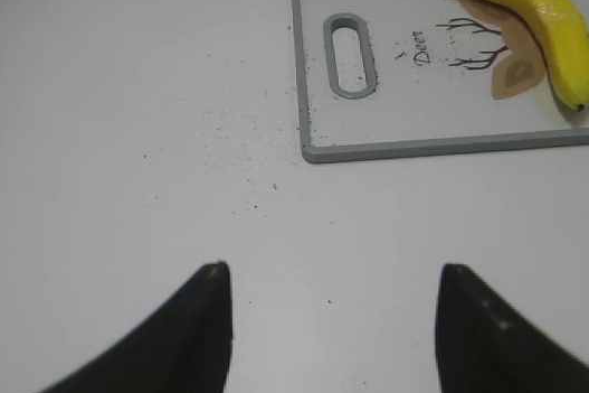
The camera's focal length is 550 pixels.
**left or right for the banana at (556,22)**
Compared with the jaws, the banana at (556,22) is off to the right.

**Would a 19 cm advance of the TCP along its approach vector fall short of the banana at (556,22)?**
Yes

